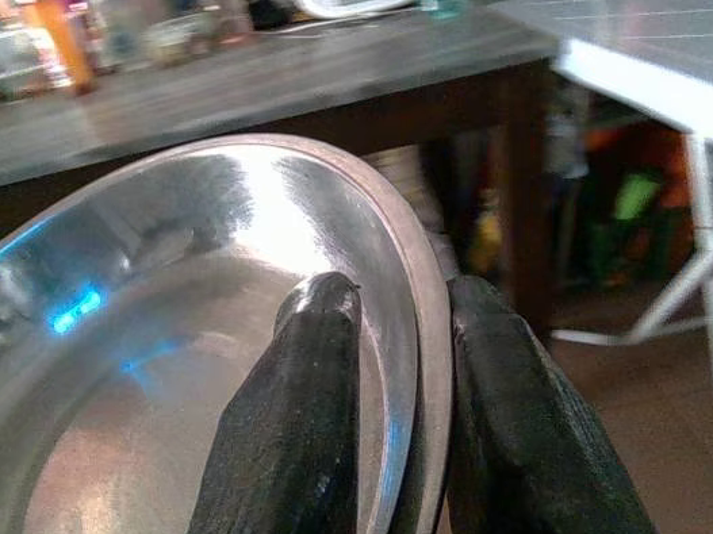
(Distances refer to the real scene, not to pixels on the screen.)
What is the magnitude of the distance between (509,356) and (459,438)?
1.3 cm

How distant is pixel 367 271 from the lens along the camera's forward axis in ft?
0.427

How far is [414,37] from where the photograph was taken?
0.785 metres

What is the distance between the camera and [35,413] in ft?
0.543

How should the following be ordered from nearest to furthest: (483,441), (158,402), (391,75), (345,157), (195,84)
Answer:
(483,441)
(345,157)
(158,402)
(391,75)
(195,84)

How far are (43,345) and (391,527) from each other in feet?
0.485

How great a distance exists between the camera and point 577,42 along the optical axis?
60.4 centimetres

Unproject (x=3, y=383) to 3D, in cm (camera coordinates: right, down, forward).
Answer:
(-10.7, 3.5, 16.6)

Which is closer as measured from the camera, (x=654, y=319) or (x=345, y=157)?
(x=345, y=157)

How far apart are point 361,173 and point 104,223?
96 millimetres

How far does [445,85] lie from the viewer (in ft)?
2.077

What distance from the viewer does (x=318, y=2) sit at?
36.57 inches

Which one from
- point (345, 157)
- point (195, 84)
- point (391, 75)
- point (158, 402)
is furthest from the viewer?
point (195, 84)

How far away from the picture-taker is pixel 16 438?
160mm

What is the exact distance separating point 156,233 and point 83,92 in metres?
0.876

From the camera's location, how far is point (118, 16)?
0.983m

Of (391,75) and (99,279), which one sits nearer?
(99,279)

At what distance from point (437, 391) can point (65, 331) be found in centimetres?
14.6

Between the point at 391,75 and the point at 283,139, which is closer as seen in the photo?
the point at 283,139

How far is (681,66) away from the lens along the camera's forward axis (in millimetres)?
477

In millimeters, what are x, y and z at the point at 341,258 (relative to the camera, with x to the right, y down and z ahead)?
(-4, -2, 145)

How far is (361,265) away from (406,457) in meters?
0.067

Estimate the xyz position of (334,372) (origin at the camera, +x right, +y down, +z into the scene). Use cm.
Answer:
(-0.3, 1.4, 7.0)
